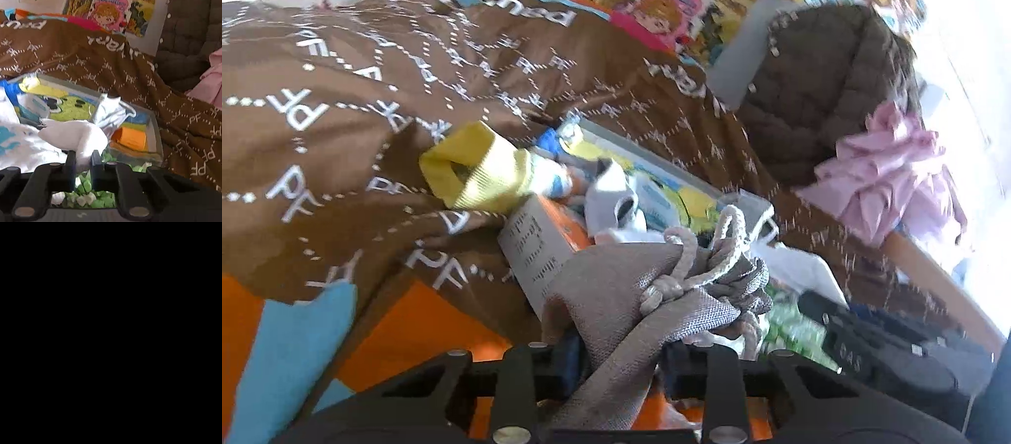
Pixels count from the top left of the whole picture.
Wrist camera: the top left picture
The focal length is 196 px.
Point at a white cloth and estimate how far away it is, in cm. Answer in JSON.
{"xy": [77, 136], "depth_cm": 15.0}
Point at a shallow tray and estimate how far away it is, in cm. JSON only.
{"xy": [156, 133], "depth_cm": 39.4}
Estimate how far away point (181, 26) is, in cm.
75.4
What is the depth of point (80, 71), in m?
0.622
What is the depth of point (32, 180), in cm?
7.6
